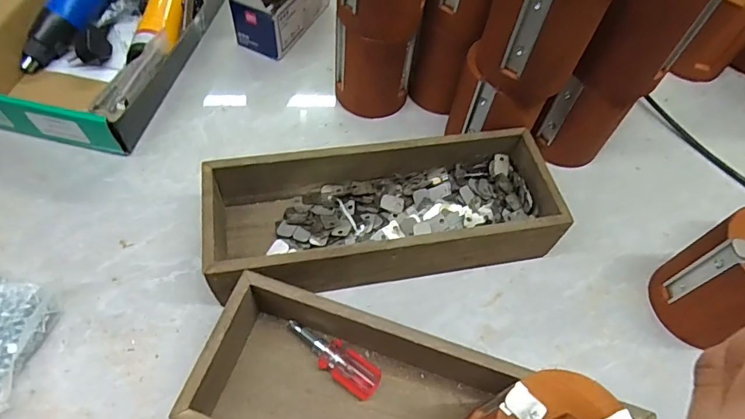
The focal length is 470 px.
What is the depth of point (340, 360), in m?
0.333
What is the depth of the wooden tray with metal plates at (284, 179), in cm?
39.4
